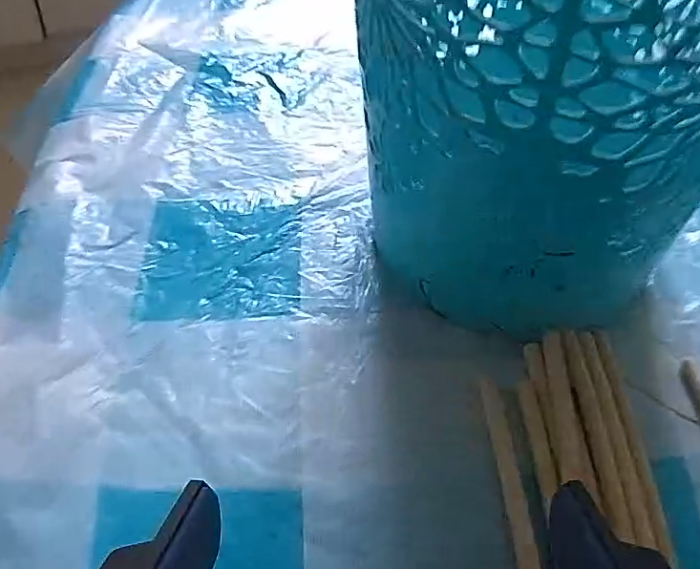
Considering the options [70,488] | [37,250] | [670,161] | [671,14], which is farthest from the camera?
[37,250]

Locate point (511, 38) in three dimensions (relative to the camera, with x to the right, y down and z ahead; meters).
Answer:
(0.030, -0.047, 0.101)

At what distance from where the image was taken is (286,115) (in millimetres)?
250

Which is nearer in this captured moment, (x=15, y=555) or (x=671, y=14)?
(x=671, y=14)

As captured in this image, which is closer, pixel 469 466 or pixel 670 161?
pixel 670 161

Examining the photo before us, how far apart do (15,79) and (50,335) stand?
1.279 meters

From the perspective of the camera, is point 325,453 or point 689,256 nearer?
point 325,453

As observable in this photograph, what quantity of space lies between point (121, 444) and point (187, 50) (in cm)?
21.9

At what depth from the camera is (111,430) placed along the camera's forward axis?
15.2 cm

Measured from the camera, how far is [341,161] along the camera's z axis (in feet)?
0.754

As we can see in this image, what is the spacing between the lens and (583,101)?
0.104 metres

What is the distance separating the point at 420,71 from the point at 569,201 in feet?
0.146

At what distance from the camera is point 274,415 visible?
15.8cm

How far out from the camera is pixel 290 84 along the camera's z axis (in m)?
0.266

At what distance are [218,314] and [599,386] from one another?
11.8cm

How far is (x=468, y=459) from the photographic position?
0.150m

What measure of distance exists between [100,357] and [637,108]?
158 mm

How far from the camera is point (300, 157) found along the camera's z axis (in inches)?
9.08

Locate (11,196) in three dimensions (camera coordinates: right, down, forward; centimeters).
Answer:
(-57.9, -16.2, 88.5)

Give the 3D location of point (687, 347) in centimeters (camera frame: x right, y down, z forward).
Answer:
(11.3, 1.9, 17.4)

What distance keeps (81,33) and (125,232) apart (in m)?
1.196

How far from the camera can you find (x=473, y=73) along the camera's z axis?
11.3cm

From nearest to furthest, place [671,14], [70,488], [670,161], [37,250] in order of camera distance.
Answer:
[671,14]
[670,161]
[70,488]
[37,250]
